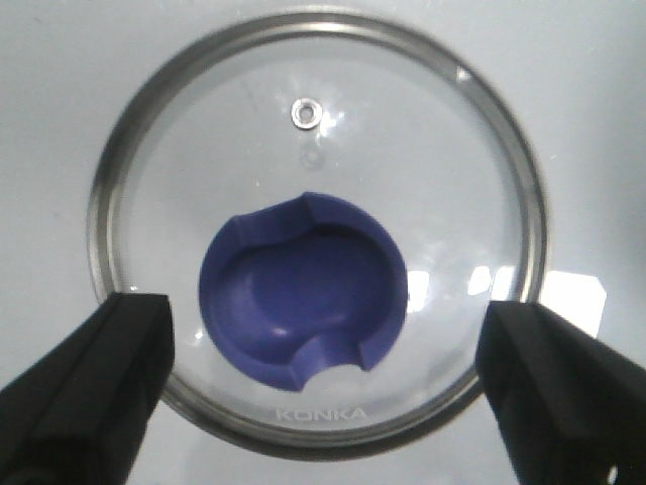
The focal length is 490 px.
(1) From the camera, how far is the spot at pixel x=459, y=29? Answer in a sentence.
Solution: The distance from the camera to the spot at pixel x=459, y=29 is 17.5 centimetres.
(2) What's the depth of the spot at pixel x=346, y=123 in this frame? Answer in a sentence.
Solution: The distance from the camera to the spot at pixel x=346, y=123 is 18.5 centimetres.
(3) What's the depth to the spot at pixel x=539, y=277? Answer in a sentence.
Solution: The spot at pixel x=539, y=277 is at a depth of 19.1 centimetres.
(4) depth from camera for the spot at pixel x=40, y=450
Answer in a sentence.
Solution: The camera is separated from the spot at pixel x=40, y=450 by 6.5 centimetres.
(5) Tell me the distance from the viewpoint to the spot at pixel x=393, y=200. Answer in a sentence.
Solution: By my estimate, the spot at pixel x=393, y=200 is 19.0 centimetres from the camera.
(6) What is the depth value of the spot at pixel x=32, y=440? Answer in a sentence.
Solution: The z-distance from the camera to the spot at pixel x=32, y=440 is 6.5 centimetres.
